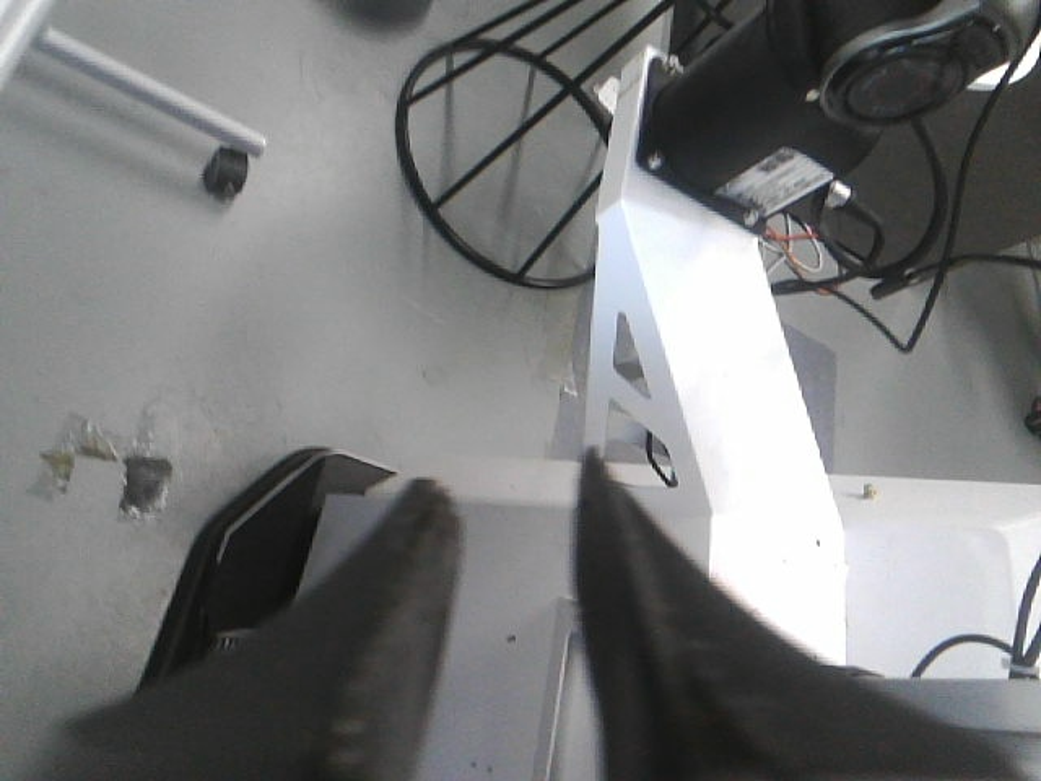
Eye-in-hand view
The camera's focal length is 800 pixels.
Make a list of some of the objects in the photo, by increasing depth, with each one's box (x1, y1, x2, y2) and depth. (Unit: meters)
1. white metal bracket: [586, 49, 846, 662]; 0.470 m
2. black caster wheel: [202, 146, 249, 200]; 1.078 m
3. black wire basket: [395, 0, 673, 290]; 1.433 m

